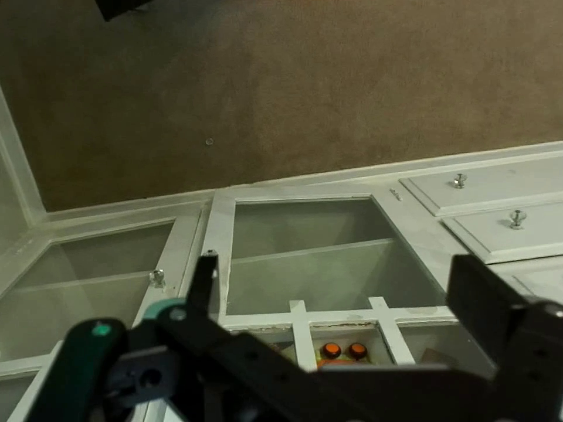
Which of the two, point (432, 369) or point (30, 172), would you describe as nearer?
point (432, 369)

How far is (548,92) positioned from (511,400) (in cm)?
145.0

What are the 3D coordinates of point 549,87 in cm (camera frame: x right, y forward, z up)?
(76.1, 127.7, 35.1)

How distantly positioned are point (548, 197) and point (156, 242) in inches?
37.20

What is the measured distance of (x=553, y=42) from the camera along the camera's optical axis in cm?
122.7

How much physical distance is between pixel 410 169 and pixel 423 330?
69.3 cm

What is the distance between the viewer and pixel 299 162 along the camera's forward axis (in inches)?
51.42

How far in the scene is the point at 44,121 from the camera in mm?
1201

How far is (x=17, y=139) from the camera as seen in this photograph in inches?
47.61

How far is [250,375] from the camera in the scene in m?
0.085

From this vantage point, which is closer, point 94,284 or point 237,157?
point 94,284

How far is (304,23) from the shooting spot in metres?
1.154

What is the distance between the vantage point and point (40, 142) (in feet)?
4.011

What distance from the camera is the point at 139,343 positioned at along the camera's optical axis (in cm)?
11.0

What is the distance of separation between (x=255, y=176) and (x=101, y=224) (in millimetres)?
477

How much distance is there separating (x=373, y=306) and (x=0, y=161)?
1063mm

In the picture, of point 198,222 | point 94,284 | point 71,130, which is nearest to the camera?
point 94,284

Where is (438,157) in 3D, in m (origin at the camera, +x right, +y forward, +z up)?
(0.471, 1.327, 0.160)

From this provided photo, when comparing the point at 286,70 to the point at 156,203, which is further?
the point at 156,203

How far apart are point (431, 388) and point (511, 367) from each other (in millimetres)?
16

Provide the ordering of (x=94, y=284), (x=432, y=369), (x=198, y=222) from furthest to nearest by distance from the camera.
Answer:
(x=198, y=222), (x=94, y=284), (x=432, y=369)

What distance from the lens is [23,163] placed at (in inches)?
48.31

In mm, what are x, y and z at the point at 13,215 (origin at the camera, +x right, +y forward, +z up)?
(-759, 1174, -12)
